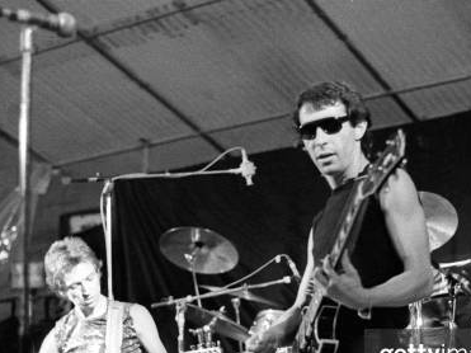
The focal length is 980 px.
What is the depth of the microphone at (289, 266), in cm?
734.4
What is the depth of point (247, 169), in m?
5.941
